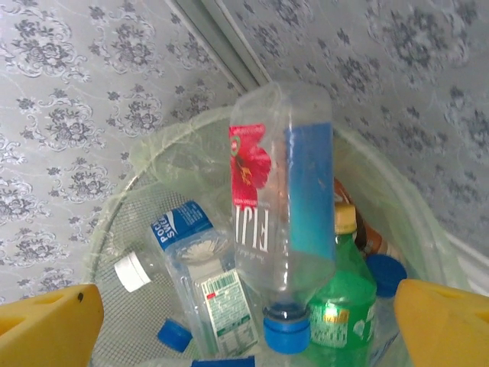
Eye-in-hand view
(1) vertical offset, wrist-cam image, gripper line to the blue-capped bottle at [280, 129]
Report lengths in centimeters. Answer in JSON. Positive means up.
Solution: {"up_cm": 3.1}
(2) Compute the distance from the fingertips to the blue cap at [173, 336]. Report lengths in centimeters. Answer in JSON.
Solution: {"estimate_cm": 21.9}
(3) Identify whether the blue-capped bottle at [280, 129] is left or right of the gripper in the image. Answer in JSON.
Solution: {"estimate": "right"}
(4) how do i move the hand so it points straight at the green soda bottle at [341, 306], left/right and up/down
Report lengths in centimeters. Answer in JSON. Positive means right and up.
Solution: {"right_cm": 6.1, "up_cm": -8.1}
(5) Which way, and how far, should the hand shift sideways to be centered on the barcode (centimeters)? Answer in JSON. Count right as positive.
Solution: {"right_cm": -1.3}
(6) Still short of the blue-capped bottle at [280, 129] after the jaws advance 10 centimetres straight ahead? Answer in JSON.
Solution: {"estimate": false}
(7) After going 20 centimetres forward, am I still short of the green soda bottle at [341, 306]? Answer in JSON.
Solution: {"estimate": false}
